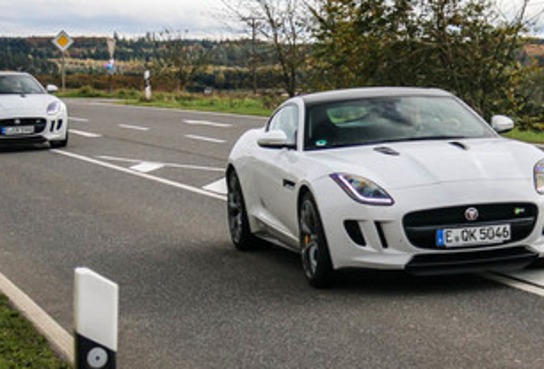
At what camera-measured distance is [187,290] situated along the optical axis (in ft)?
27.2

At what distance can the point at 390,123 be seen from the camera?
8.83m

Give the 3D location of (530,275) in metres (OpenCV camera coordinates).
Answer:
(1.83, 0.65, 8.12)

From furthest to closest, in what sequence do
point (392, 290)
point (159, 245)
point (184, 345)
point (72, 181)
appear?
point (72, 181), point (159, 245), point (392, 290), point (184, 345)

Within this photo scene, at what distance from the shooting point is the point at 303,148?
8734 mm

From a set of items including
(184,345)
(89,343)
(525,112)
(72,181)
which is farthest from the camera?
(525,112)

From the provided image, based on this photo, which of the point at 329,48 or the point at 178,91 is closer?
the point at 329,48

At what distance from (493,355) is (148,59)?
181 feet

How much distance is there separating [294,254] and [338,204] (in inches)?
81.0

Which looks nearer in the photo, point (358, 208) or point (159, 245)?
point (358, 208)

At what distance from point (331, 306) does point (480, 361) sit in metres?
1.74

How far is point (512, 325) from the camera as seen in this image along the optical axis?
669 centimetres

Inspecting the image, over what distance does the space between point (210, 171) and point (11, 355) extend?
1059 cm

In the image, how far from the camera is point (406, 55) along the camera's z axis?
84.9 feet

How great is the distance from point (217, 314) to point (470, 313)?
1600 millimetres

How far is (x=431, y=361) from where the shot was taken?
6001mm

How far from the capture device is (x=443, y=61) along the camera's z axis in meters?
25.4

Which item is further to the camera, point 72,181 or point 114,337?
point 72,181

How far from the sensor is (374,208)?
755cm

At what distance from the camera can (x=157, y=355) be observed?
6.46 metres

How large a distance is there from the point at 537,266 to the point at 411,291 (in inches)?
43.5

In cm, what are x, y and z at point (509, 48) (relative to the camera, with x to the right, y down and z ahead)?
(507, -291, 2443)

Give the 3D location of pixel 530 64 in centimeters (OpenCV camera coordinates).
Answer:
(559, -260, 2469)
